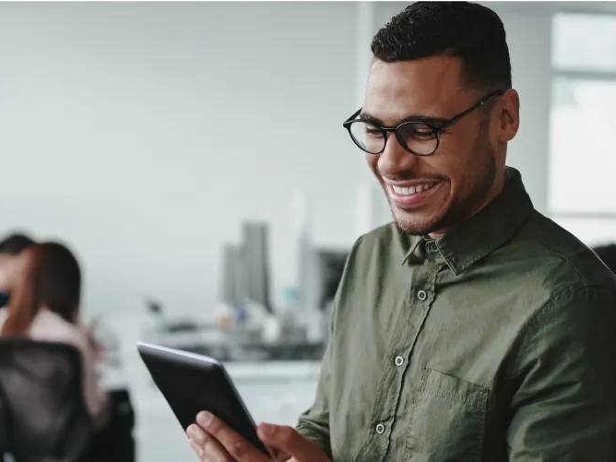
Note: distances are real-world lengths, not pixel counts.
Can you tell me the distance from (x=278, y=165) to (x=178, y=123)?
893mm

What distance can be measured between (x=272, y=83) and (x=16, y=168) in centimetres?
220

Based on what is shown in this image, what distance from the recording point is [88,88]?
736 centimetres

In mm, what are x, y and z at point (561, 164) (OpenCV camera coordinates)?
(1962, -515, 7043)

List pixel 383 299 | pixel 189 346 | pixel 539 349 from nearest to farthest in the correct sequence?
pixel 539 349 < pixel 383 299 < pixel 189 346

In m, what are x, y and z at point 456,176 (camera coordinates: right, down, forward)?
(0.20, -0.07, 1.20)

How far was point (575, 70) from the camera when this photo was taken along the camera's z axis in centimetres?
772

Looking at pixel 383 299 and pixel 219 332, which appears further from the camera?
pixel 219 332

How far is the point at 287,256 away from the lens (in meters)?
7.79

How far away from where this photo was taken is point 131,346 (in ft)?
15.9

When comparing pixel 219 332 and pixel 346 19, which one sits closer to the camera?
pixel 219 332

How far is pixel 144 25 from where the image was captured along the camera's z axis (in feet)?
24.4

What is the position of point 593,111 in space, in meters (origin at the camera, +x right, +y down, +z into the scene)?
(2.40, -1.01, 7.63)

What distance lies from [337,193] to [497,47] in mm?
6541

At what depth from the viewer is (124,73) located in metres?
7.39

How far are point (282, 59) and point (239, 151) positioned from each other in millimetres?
875

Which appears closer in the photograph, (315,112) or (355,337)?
(355,337)

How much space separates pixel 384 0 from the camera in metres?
2.33

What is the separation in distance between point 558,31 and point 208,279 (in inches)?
227

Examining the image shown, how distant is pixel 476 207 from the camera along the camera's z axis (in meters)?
1.27

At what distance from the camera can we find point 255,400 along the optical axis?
12.9ft

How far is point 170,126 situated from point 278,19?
1.30 metres

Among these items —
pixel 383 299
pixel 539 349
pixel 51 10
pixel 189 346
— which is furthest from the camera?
pixel 51 10
